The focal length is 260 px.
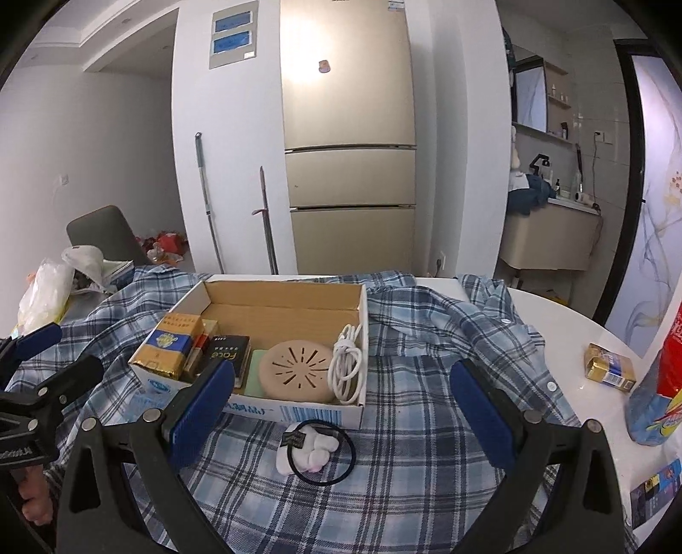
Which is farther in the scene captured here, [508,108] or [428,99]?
[428,99]

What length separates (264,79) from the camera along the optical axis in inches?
45.31

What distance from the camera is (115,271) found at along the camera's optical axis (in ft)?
1.396

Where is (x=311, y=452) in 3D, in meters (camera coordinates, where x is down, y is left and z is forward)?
(0.119, 0.020, 0.157)

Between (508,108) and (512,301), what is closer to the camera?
(512,301)

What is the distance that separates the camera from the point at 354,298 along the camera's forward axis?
13.46 inches

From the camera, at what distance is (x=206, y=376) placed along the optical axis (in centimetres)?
8.7

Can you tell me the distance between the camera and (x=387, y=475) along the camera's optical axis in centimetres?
15.7

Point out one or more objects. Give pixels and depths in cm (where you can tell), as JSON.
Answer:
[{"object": "blue plaid shirt", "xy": [426, 384], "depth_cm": 23.8}, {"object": "blue-red bottle", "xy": [661, 384]}, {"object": "coiled white cable", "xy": [348, 362]}, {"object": "black hair band", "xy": [313, 448]}, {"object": "round beige disc", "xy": [299, 369], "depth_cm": 23.2}, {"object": "gold packet", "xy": [610, 373]}]

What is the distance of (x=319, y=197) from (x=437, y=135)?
2.814 ft

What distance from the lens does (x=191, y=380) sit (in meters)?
0.219

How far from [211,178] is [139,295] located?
4.595ft

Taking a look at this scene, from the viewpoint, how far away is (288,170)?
3.191ft

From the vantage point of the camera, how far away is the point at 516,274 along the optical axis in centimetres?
158.6

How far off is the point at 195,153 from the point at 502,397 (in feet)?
6.122

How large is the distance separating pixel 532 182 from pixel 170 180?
3730 mm

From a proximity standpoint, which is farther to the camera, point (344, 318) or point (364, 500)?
point (344, 318)

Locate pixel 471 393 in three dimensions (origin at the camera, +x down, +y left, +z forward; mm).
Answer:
(41, -50, 84)
